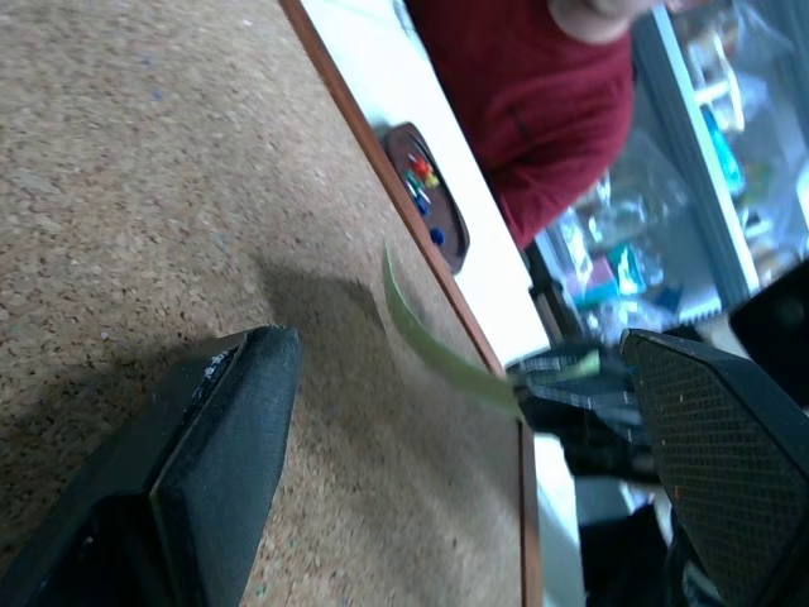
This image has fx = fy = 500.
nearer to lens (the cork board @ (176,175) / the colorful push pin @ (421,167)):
the cork board
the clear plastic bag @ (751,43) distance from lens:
99.7 centimetres
